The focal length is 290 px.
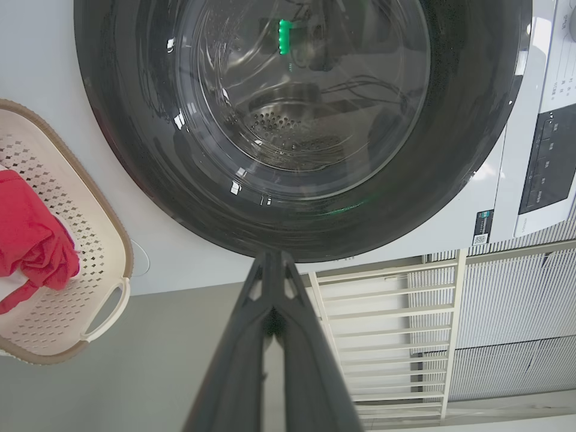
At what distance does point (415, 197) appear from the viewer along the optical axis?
39.6cm

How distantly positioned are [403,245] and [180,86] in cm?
38.7

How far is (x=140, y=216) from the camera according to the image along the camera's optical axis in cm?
47.2

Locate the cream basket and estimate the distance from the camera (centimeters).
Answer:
(96, 210), 45.2 centimeters

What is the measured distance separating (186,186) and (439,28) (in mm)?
358

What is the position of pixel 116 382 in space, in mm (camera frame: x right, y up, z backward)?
(-360, -351, -577)

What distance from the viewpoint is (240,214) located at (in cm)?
45.1

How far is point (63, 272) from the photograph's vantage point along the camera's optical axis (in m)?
0.393

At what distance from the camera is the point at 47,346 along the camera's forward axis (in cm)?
36.7

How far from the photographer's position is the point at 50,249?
36.0 centimetres

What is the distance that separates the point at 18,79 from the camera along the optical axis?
39.9 centimetres

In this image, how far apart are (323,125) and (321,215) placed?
0.130 metres

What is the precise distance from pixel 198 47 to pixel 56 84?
8.53 inches

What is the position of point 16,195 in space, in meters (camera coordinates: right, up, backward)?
(-0.334, 0.026, -0.341)

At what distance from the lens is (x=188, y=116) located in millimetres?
398
